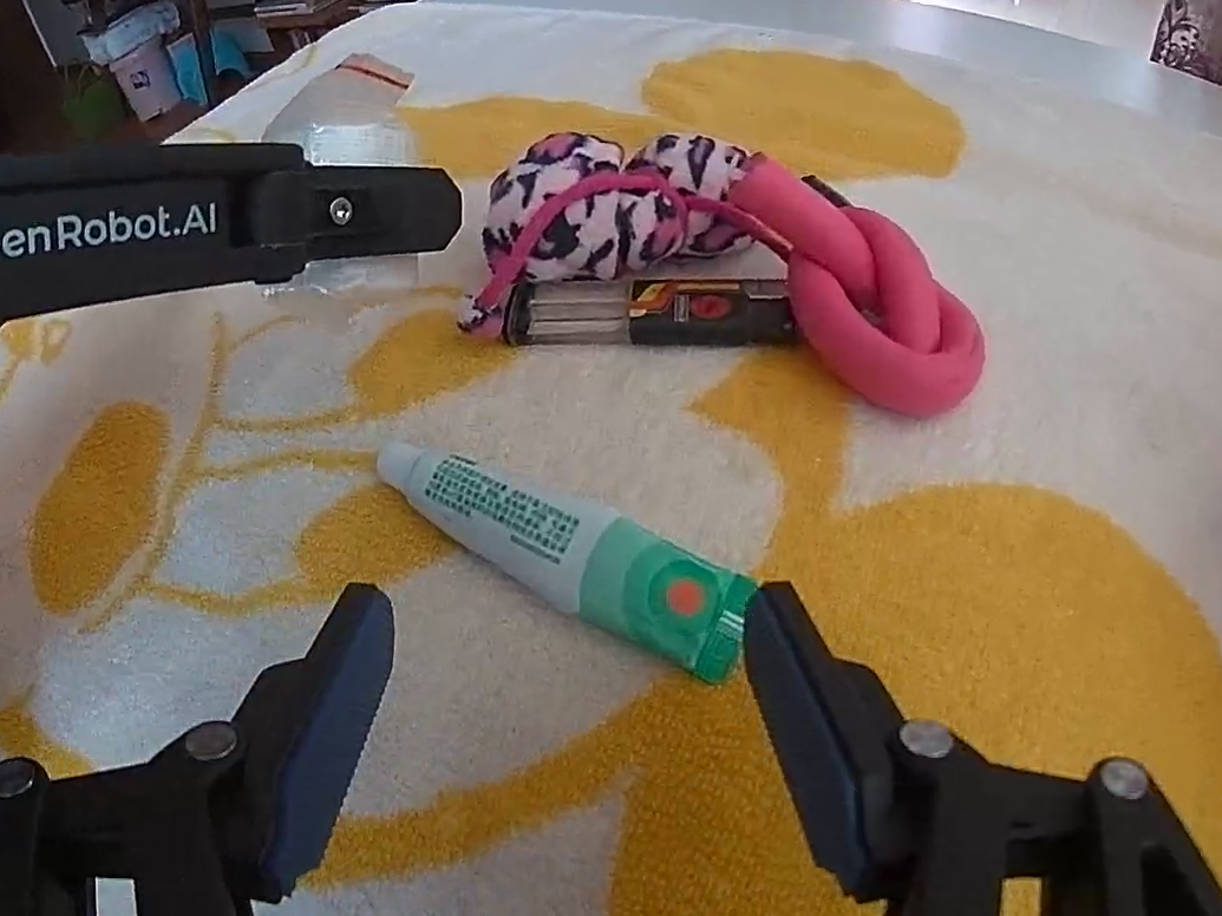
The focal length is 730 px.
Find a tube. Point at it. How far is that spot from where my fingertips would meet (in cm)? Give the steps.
Where the fingertips would meet: at (571, 611), depth ≈ 12.9 cm
Tube: at (569, 540), depth ≈ 14.8 cm
Forward = object depth - fingertip depth = 14.8 - 12.9 = 1.9 cm
Right of the fingertips ≈ 0.0 cm
Down from the fingertips ≈ -1.0 cm
Total distance = √(forward² + right² + down²) = √(1.9² + 0.0² + (-1.0)²) = 2.1 cm
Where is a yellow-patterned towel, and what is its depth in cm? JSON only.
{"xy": [935, 610], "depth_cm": 13.5}
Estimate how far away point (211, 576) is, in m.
0.168
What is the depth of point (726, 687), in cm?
13.3
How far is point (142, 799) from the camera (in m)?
0.062
